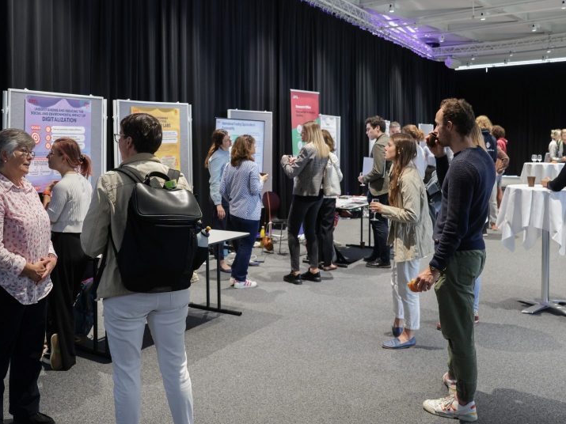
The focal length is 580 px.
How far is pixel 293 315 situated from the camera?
4.47 metres

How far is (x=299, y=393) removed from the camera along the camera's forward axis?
9.93ft

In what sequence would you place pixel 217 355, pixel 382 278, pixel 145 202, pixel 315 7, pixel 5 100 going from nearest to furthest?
pixel 145 202
pixel 217 355
pixel 5 100
pixel 382 278
pixel 315 7

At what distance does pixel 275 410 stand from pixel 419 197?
5.10ft

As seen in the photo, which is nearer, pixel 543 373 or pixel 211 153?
pixel 543 373

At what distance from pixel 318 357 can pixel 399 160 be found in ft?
4.34

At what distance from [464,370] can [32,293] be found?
1.91m

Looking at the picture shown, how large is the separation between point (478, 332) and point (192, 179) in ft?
12.4

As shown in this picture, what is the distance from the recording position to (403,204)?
356cm

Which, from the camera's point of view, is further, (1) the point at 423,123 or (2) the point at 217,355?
(1) the point at 423,123

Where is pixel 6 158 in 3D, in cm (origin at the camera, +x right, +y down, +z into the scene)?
(-111, -21, 226)

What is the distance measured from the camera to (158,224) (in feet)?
6.46

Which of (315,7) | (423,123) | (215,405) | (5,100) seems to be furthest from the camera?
(423,123)

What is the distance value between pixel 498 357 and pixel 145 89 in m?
4.33

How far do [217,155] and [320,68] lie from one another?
4330mm

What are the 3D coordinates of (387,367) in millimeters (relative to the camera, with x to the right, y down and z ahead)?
(608, 909, 3426)

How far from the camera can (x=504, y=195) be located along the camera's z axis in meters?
4.77

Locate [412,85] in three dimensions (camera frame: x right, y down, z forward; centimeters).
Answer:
(304, -298, 1380)

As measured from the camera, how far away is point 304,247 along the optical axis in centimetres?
749

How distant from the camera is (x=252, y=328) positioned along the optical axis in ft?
13.5

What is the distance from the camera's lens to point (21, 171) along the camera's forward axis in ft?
7.58

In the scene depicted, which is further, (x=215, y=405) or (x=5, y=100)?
(x=5, y=100)

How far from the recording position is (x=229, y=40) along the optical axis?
744 cm
